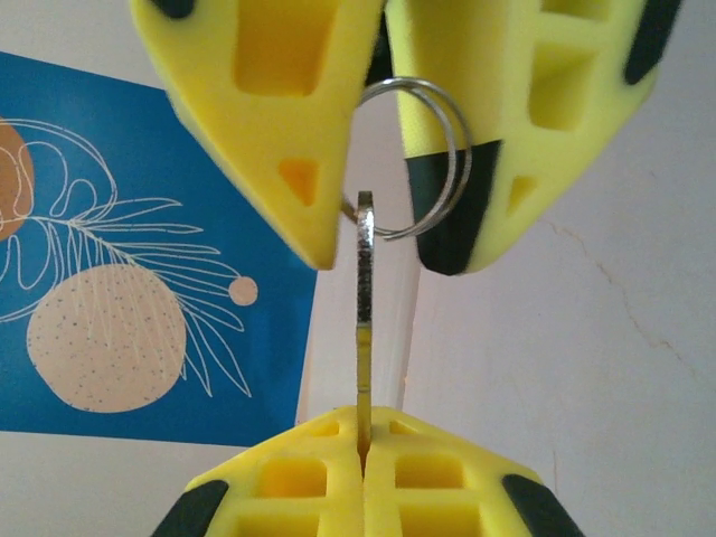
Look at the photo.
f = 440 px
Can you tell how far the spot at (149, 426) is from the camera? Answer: 513 millimetres
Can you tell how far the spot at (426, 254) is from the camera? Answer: 74 millimetres
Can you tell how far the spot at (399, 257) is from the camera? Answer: 585 millimetres
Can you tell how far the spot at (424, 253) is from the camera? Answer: 74 millimetres
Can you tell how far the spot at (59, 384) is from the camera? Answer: 494 millimetres
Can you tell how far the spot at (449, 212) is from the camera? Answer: 67 millimetres
